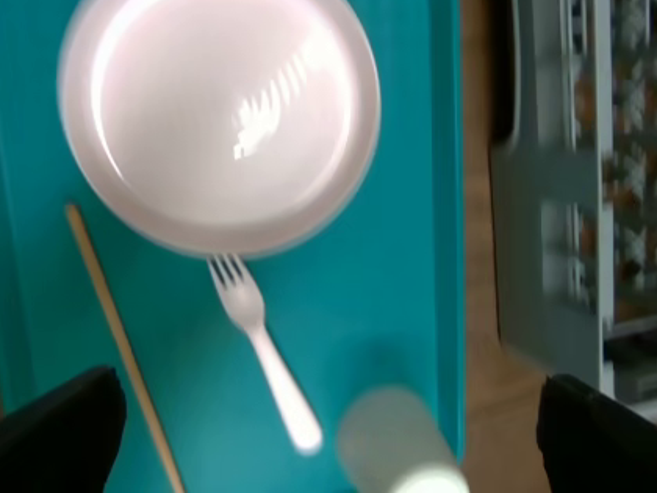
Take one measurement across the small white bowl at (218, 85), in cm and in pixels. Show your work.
Actual size: about 18.7 cm
Edges: (60, 93), (379, 93)
Size in the image = 379 - 60 = 319 px
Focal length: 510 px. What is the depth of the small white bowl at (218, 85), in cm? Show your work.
Distance from the camera = focal length * actual size / size in the image = 510 * 18.7 / 319 = 29.9 cm
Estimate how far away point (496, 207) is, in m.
0.371
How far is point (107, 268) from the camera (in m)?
0.320
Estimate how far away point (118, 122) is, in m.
0.304
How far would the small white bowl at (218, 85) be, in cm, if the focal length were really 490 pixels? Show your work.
Distance from the camera = focal length * actual size / size in the image = 490 * 18.7 / 319 = 28.7 cm
